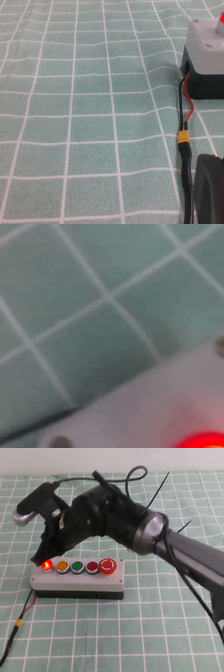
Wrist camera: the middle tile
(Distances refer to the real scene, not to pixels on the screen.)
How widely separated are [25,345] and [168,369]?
3.44 inches

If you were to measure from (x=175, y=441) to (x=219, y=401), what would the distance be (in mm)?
18

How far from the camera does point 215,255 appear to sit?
25.7cm

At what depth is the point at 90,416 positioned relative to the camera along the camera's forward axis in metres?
0.172

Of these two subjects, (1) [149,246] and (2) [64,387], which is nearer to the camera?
(2) [64,387]

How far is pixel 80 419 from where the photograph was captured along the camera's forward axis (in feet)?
0.563

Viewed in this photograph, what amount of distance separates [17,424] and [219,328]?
0.302 feet

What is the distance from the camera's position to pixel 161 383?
0.573 feet

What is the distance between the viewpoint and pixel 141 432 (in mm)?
169

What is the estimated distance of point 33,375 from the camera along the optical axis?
9.48 inches

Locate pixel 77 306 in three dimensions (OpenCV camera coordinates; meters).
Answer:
(-0.015, -0.013, 0.251)

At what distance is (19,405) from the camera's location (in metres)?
0.237

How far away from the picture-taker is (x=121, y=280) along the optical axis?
25.4cm

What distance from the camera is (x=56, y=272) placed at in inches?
10.08

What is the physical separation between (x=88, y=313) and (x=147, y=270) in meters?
0.033

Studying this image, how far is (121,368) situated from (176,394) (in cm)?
7.0

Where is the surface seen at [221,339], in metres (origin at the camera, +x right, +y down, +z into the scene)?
(0.034, 0.001, 0.179)

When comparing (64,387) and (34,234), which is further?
(34,234)

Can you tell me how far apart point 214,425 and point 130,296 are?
9.5cm

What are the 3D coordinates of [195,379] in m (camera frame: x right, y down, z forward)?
(0.025, 0.013, 0.175)
